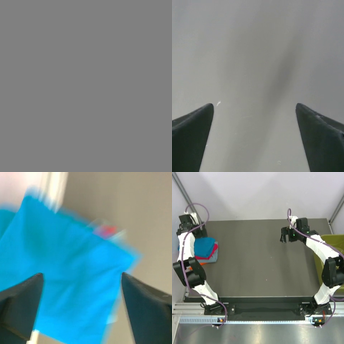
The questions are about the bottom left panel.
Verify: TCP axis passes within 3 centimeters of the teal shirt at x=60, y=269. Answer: No
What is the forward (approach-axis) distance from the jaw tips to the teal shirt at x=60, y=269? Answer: 5.1 centimeters from the fingertips.
